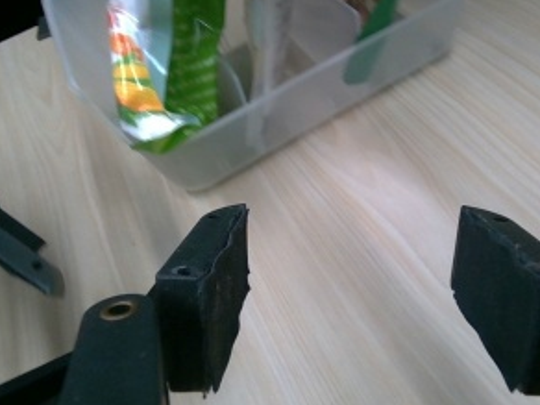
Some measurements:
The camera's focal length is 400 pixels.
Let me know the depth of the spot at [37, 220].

11.4 in

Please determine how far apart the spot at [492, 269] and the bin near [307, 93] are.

6.8 in

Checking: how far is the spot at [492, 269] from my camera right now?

3.1 in

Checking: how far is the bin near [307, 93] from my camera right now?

9.2 in

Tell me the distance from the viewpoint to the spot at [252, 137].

9.4 in

